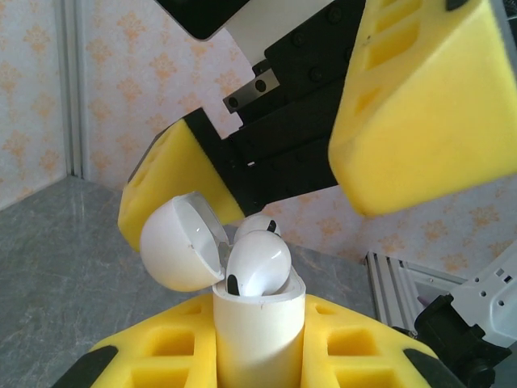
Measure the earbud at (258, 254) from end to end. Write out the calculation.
True span ≈ 1.5 cm
Opposite edges: (258, 230), (258, 295)
Span in the image = 295 − 230 = 65 px
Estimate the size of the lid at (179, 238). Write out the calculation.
True span ≈ 1.9 cm
Opposite edges: (163, 205), (204, 287)
Span in the image = √((204 − 163)² + (287 − 205)²) = 92 px
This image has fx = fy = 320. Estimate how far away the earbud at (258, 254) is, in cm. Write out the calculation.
Depth = focal length × true span / span in the image = 320 × 1.5 / 65 = 7.4 cm
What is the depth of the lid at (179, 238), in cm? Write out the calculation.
Depth = focal length × true span / span in the image = 320 × 1.9 / 92 = 6.6 cm
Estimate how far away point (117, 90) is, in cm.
68.0
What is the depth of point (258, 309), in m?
0.063
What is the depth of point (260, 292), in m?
0.067
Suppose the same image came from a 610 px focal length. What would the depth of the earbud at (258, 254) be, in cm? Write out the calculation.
Depth = focal length × true span / span in the image = 610 × 1.5 / 65 = 14.1 cm
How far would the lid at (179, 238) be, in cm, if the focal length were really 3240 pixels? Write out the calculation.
Depth = focal length × true span / span in the image = 3240 × 1.9 / 92 = 66.9 cm
